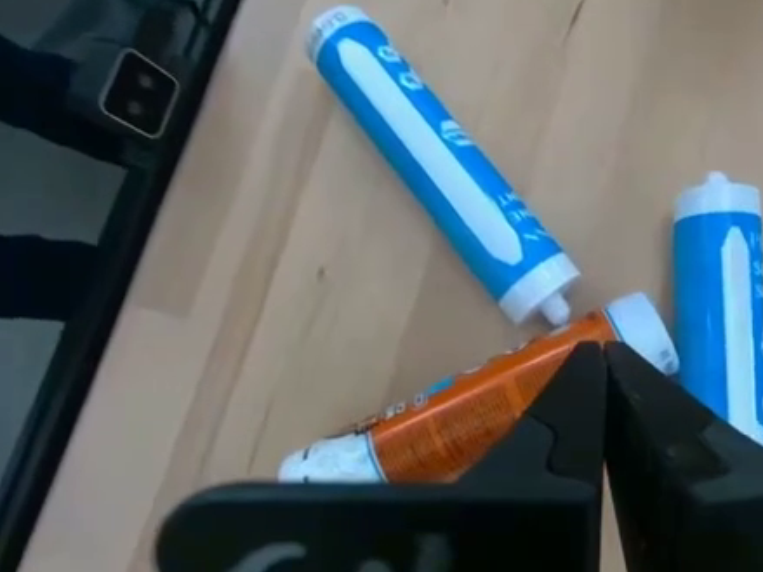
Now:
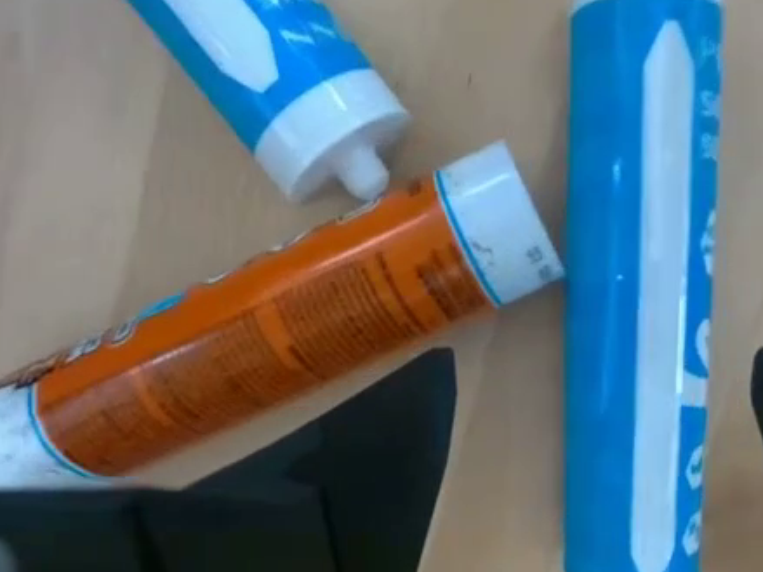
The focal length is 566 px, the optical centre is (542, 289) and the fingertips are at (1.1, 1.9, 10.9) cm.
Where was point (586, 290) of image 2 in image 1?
[693, 376]
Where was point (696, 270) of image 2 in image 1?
[759, 362]
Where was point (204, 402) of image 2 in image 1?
[468, 442]
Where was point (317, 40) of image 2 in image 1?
[539, 238]
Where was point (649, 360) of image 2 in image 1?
[735, 416]
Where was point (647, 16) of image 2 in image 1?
[721, 224]
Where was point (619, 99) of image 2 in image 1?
[707, 269]
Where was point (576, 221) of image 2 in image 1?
[683, 336]
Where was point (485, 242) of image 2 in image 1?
[636, 347]
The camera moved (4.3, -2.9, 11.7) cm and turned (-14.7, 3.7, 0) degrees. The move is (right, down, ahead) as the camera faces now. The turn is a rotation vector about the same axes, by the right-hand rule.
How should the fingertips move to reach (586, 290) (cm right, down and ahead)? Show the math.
Same point in image 1: (693, 376)
Lens distortion: small
Without the rotation = (693, 376) rotated by (14.7, -3.7, 0) degrees = (653, 230)
Parallax in x = 653 - 586 = 67 px
Pixels from centre = 653 - 542 = 111 px
Depth = (focal length × move right - pixels from centre × move ahead) / parallax = (566 × 4.3 - 111 × 11.7) / 67 = (2433.8 - 1298.7) / 67 = 1135.1 / 67 = 16.9 cm
Right of the camera = (x - centre x) × depth / focal length = (586 - 542) × 16.9 / 566 = 1.3 cm
Down from the camera = (y - centre y) × depth / focal length = (290 - 289) × 16.9 / 566 = 0.0 cm
From the fingertips = (right, down, depth) - fingertips = (1.3, 0.0, 16.9) - (1.1, 1.9, 10.9) = (0.2, -1.9, 6.0) cm
If I closed now, would that point be between the fingertips? no
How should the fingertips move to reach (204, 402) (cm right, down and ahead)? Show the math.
Same point in image 1: (468, 442)
Lens distortion: small
Without the rotation = (468, 442) rotated by (14.7, -3.7, 0) degrees = (434, 294)
Parallax in x = 434 - 204 = 230 px
Pixels from centre = 434 - 542 = -108 px
Depth = (focal length × move right - pixels from centre × move ahead) / parallax = (566 × 4.3 - (-108) × 11.7) / 230 = (2433.8 - (-1263.6)) / 230 = 3697.4 / 230 = 16.1 cm
Right of the camera = (x - centre x) × depth / focal length = (204 - 542) × 16.1 / 566 = -9.6 cm
Down from the camera = (y - centre y) × depth / focal length = (402 - 289) × 16.1 / 566 = 3.2 cm
From the fingertips = (right, down, depth) - fingertips = (-9.6, 3.2, 16.1) - (1.1, 1.9, 10.9) = (-10.7, 1.3, 5.2) cm
If I closed now, would that point be between the fingertips? no
